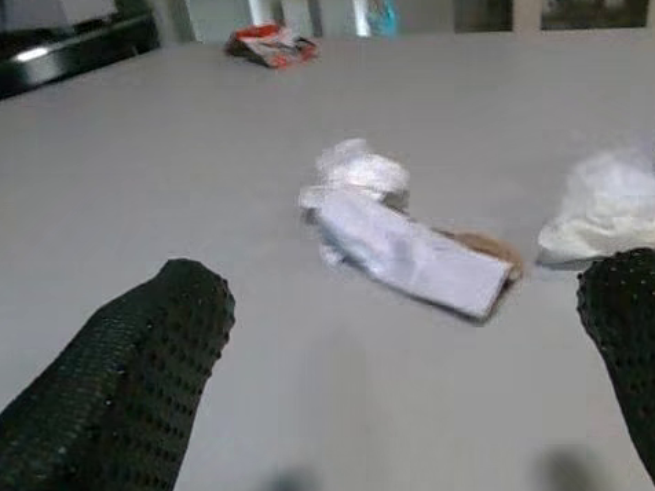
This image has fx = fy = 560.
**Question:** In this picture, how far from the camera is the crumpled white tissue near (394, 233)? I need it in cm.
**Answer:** 23.4

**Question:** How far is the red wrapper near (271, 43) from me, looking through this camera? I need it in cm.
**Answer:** 65.6

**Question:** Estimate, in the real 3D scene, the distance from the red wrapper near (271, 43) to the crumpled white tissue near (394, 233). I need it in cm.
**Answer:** 49.1

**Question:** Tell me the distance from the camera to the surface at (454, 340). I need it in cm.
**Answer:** 19.3

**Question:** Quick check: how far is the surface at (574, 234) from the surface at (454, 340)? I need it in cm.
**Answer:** 6.5

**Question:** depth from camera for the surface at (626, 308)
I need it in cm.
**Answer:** 8.5

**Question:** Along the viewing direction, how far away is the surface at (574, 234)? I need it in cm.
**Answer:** 20.9

